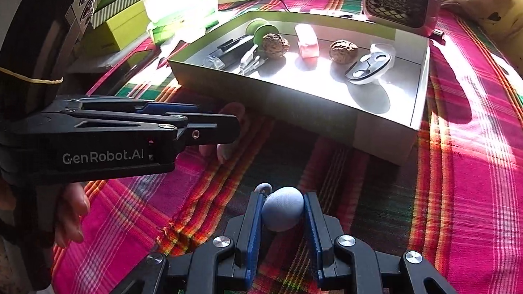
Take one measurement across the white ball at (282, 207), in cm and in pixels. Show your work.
Real size ≈ 2.3 cm
Opposite edges: (282, 187), (282, 231)
Size in the image = 231 - 187 = 44 px
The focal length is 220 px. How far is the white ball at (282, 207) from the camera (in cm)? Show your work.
Depth = focal length × real size / size in the image = 220 × 2.3 / 44 = 11.5 cm
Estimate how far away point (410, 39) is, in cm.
18.6
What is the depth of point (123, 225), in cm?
13.2
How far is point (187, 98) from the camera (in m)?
0.220
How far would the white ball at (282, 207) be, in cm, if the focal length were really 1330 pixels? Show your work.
Depth = focal length × real size / size in the image = 1330 × 2.3 / 44 = 69.5 cm
